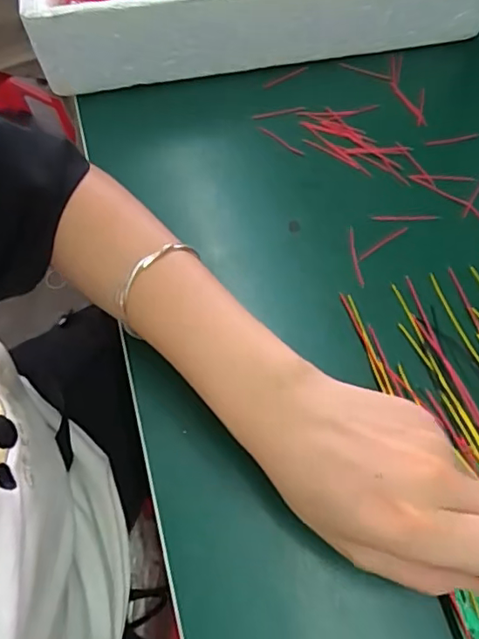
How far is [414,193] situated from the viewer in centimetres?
39.5

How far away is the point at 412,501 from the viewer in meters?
0.228

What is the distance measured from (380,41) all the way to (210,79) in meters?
0.151

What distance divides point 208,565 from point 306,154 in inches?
11.21

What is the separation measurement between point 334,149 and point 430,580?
28.9cm

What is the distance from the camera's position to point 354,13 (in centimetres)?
41.1

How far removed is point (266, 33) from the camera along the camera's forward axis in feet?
1.371

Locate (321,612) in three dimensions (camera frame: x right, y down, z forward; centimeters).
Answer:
(4.1, 14.1, 29.9)

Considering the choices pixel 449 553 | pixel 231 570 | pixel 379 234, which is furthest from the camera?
pixel 379 234

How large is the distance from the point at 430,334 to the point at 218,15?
28.1 cm

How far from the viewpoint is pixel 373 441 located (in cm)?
24.7

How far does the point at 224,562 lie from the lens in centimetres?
31.4

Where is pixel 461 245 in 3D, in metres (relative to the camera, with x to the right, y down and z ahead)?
(0.154, -0.053, 0.375)

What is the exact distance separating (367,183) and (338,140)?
0.048 m

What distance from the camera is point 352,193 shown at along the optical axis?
39.1 cm

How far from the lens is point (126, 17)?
385 millimetres

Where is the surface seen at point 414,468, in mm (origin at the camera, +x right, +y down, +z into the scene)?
(71, 57, 232)

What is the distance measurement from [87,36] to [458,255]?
0.313 metres

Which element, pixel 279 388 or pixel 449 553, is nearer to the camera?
pixel 449 553

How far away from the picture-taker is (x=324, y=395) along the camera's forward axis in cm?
26.5

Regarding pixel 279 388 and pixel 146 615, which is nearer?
pixel 279 388

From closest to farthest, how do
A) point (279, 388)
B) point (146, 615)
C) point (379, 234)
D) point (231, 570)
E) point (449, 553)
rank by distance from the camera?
point (449, 553) < point (279, 388) < point (231, 570) < point (379, 234) < point (146, 615)

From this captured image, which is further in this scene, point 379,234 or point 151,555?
point 151,555
